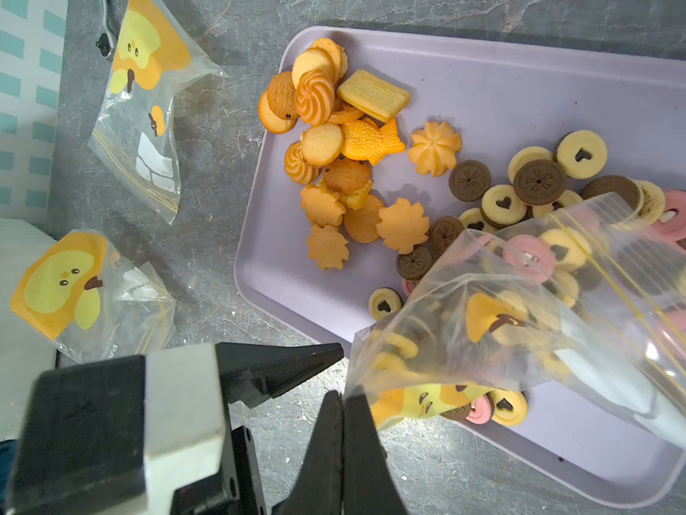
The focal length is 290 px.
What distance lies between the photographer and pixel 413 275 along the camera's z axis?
24.5cm

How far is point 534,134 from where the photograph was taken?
218 millimetres

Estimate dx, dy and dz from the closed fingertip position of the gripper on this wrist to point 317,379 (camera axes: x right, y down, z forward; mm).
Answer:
(-27, 71, 211)

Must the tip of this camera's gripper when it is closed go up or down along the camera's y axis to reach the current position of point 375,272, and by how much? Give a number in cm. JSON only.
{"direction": "up", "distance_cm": 3.5}

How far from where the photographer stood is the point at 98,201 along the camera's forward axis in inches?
17.51

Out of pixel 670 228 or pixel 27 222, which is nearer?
pixel 670 228

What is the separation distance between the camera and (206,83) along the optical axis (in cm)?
34.4

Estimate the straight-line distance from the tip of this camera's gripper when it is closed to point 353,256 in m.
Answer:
0.19

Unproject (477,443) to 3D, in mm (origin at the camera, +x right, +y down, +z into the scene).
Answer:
(115, 148, 251)

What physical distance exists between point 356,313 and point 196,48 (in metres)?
0.32

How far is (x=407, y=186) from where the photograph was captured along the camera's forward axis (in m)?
0.26

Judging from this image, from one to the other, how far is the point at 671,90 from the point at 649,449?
0.742 ft

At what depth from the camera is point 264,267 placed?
323mm

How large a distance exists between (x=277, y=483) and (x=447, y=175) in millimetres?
359

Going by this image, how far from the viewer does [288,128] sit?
29.1 centimetres

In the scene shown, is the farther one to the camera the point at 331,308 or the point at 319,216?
the point at 331,308

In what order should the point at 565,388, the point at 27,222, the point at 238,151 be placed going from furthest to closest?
the point at 27,222, the point at 238,151, the point at 565,388

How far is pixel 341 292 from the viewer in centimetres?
28.8

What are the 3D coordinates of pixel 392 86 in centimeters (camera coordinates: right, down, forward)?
(4.3, -14.0, 24.9)

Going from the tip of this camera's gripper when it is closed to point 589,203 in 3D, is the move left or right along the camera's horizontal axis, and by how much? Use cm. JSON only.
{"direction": "right", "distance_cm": 16.0}

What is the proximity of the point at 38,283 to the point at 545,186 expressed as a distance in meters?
0.53

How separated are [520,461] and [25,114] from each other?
33.62 inches

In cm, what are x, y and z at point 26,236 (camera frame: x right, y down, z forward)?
(-51.9, -3.2, 46.4)

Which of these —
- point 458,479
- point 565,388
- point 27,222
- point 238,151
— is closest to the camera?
point 565,388

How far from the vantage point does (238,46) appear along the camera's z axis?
0.32 meters

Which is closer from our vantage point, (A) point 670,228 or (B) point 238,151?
(A) point 670,228

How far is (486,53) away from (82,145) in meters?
0.58
